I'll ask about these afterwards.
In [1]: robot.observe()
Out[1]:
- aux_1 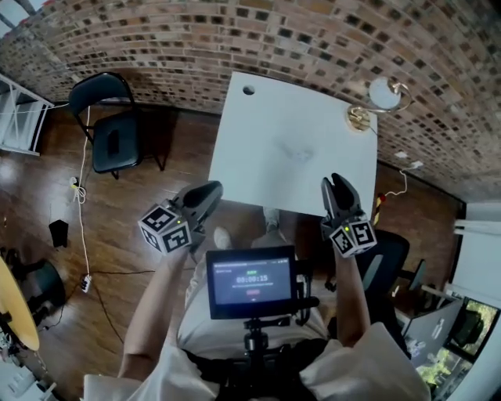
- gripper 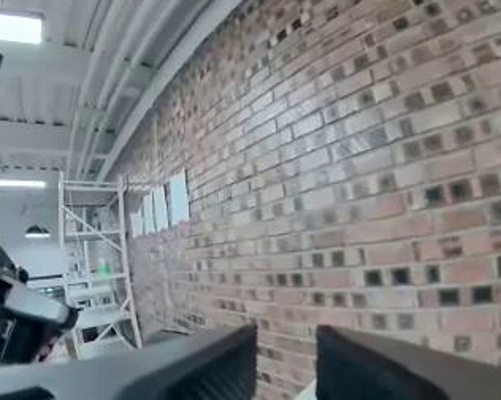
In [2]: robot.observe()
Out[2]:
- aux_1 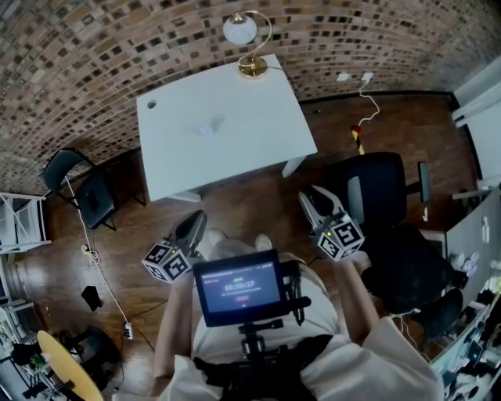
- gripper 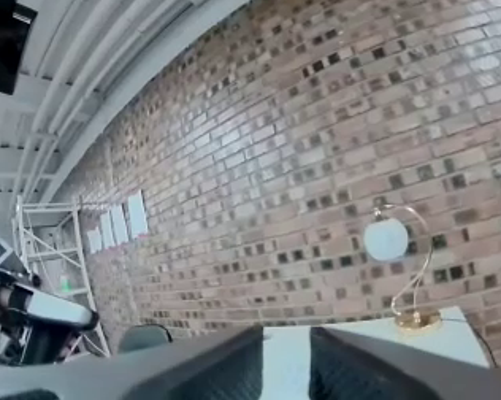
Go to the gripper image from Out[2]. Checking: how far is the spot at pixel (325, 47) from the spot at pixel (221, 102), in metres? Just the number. 0.58
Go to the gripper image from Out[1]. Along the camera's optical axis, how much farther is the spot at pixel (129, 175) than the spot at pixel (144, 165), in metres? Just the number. 0.37
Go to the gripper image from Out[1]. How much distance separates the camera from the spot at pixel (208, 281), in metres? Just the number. 1.16
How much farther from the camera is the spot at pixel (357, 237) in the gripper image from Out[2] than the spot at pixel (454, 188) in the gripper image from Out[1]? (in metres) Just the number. 0.39
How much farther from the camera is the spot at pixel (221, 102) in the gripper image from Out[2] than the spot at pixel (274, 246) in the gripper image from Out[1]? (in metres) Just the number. 0.36
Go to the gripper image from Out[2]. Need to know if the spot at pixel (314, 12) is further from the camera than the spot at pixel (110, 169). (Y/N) N
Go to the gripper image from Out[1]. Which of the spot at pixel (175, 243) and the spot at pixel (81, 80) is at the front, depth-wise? spot at pixel (175, 243)
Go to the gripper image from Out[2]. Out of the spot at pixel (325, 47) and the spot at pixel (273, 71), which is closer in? spot at pixel (325, 47)
